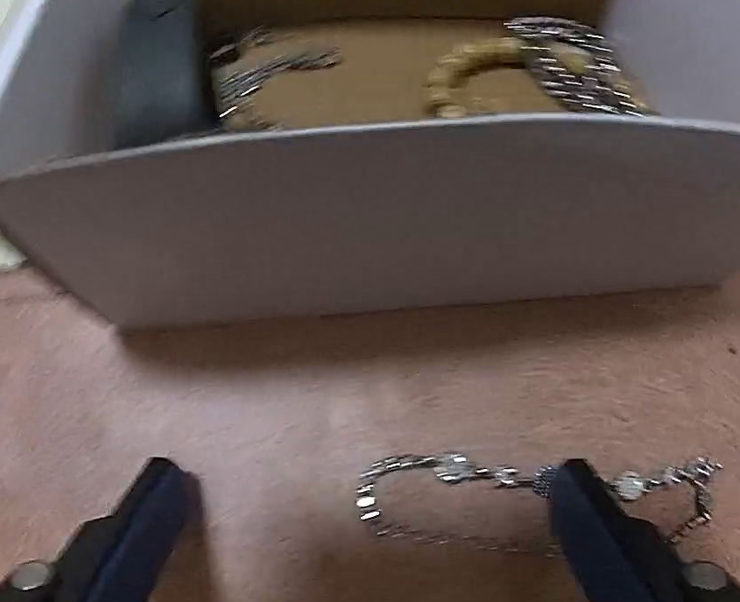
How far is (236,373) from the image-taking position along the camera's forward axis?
5.16 inches

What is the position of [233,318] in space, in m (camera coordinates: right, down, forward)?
(-0.034, 0.004, 0.133)

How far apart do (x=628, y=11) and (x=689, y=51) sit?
3.8 centimetres

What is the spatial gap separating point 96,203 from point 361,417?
0.254 feet

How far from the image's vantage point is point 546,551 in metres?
0.115

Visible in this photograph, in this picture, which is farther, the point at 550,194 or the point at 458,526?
the point at 458,526

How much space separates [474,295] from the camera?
0.440 feet

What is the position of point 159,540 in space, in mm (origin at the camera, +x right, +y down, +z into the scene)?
(-42, 47, 95)

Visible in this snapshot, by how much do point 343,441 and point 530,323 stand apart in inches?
2.24

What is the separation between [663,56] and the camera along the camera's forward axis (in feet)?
0.490

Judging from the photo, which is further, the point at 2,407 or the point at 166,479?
the point at 2,407

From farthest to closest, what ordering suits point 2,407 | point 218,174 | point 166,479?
1. point 2,407
2. point 166,479
3. point 218,174

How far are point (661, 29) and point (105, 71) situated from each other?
171 mm

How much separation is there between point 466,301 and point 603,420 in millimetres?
47

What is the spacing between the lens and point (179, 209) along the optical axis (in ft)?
0.278

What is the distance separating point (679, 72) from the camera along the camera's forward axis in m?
0.143

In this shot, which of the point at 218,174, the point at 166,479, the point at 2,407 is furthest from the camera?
the point at 2,407

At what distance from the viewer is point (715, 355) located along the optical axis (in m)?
0.135

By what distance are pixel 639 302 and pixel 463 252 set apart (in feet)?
0.214

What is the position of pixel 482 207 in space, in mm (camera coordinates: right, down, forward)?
(20, -17, 95)

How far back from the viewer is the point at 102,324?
135 mm

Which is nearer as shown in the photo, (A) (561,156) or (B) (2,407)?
(A) (561,156)

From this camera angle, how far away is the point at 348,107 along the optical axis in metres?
0.164
